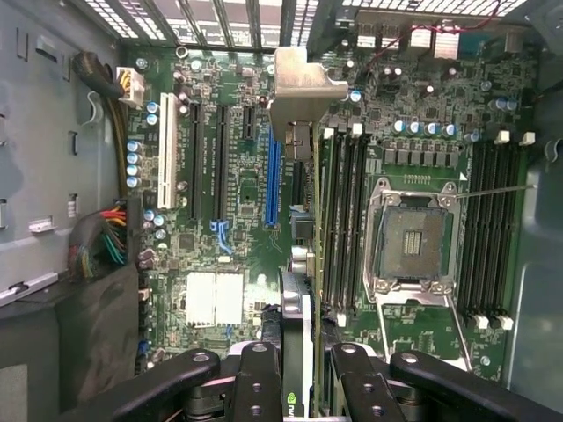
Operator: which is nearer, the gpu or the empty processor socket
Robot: the gpu
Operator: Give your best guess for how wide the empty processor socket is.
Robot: roughly 2.0 in
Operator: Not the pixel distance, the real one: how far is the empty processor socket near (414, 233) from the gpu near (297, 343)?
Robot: roughly 7.3 in
